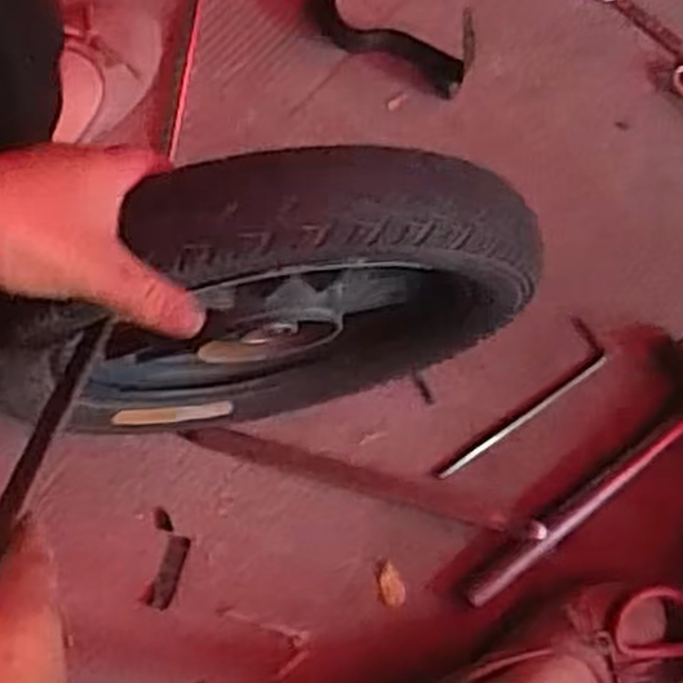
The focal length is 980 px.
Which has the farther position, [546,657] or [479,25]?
[479,25]

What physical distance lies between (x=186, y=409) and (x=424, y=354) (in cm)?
17.9

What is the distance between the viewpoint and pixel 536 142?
863 millimetres

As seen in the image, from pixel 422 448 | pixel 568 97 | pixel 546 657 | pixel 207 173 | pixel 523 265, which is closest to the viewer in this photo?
pixel 207 173

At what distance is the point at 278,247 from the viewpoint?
45.9cm

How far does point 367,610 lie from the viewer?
76.1 cm

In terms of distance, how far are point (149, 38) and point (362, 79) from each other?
0.610ft

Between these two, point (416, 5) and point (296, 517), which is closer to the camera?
point (296, 517)

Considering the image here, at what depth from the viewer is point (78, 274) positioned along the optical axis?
42.8 centimetres

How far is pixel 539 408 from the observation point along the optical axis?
31.88 inches

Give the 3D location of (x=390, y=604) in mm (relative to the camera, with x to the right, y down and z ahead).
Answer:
(38, 202, 762)

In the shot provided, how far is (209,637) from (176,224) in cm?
40.5

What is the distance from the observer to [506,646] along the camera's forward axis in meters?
0.74

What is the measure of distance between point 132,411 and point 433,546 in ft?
0.84

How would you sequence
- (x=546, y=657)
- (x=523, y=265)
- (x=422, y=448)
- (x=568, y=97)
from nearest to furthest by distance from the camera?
(x=523, y=265) → (x=546, y=657) → (x=422, y=448) → (x=568, y=97)

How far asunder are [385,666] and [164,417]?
0.825 ft

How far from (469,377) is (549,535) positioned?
0.14m

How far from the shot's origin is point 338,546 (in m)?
0.77

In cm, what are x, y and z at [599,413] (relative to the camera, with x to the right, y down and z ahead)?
(21.3, 5.9, 80.9)

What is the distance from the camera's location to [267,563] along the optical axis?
0.77 metres

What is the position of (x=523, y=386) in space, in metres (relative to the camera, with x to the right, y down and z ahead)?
(0.151, 0.037, 0.815)

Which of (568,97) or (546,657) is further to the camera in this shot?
(568,97)

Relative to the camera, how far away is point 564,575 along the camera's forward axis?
76.5 cm
